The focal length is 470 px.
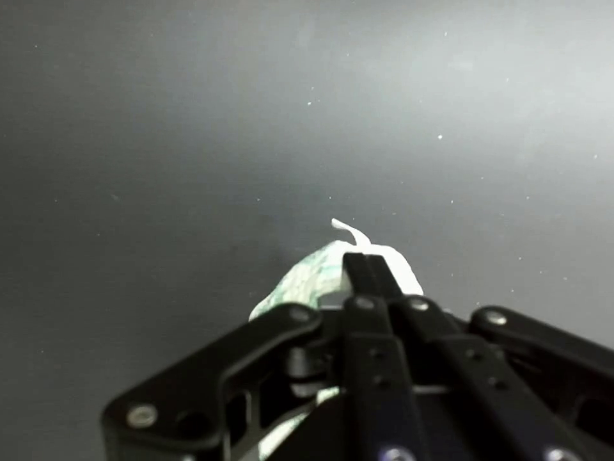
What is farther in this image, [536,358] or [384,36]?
[384,36]

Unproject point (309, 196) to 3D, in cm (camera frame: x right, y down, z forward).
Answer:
(0.2, -3.0, 42.6)

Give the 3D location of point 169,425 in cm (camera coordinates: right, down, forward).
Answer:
(-2.5, 3.5, 8.2)

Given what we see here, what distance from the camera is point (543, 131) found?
434 millimetres

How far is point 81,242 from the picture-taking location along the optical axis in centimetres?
41.6

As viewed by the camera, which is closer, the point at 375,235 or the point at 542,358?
the point at 542,358

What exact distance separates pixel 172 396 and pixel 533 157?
0.428 m

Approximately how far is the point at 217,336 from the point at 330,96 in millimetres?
243

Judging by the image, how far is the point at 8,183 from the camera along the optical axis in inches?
15.87

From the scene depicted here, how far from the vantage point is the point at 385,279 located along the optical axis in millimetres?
147

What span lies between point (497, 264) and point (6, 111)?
0.462m

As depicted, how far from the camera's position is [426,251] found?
44.2 cm

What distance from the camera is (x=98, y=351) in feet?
1.423

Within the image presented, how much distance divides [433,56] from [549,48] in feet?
0.335

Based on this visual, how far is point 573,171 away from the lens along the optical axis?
44.2cm

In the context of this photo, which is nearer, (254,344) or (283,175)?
(254,344)

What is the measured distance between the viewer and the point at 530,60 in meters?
0.422
